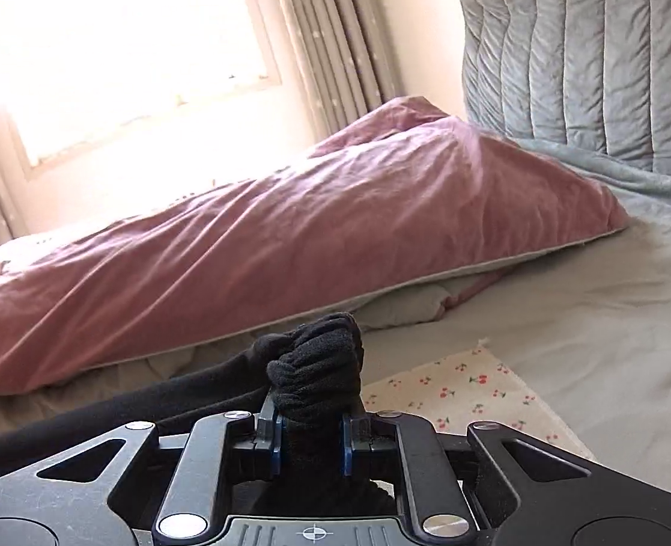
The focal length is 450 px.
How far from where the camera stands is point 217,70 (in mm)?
2119

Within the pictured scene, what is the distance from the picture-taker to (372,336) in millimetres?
542

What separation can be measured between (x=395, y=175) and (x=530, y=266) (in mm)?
229

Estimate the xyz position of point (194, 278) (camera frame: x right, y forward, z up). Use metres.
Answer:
(-0.164, 0.504, -0.006)

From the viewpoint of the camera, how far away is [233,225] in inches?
21.61

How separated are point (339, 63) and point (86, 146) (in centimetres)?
137.2

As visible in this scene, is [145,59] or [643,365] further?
[145,59]

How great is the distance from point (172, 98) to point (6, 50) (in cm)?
106.3

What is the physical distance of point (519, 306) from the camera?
50.7 cm

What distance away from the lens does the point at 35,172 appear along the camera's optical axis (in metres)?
1.98

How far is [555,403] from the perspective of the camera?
13.85 inches

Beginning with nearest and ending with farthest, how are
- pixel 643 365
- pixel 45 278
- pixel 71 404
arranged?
pixel 643 365 < pixel 71 404 < pixel 45 278

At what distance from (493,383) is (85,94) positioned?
240.7 centimetres

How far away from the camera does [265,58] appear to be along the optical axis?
2.09 m

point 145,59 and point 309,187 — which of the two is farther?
point 145,59

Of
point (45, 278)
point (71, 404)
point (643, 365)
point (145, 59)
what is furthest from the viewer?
point (145, 59)

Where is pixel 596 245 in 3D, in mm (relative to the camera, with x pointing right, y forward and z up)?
(389, 583, 43)

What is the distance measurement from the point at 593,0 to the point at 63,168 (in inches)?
93.96

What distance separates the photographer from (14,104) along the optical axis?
1860mm

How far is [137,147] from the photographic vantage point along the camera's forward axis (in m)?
2.10

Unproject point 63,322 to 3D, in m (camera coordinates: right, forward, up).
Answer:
(-0.342, 0.487, -0.061)

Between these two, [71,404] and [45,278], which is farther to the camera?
[45,278]

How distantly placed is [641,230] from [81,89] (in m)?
2.47
